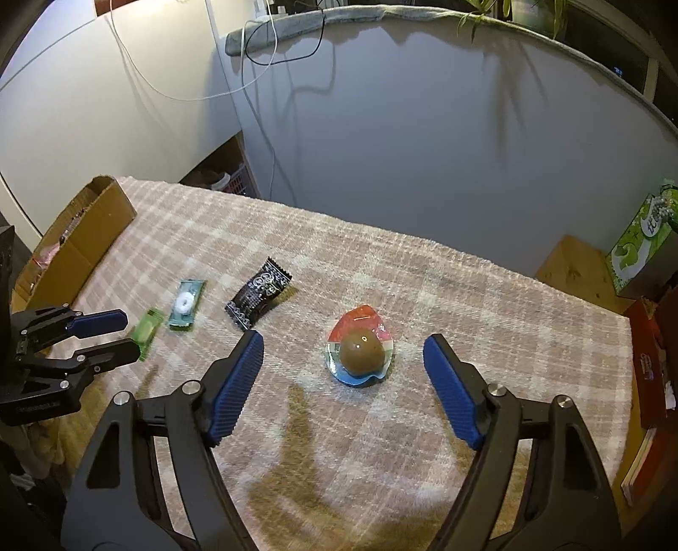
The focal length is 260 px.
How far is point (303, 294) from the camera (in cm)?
18.1
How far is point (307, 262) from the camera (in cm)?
19.6
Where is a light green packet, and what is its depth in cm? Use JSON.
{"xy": [148, 332], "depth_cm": 16.9}
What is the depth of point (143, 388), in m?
0.14
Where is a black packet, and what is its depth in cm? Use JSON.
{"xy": [258, 299], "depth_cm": 17.0}
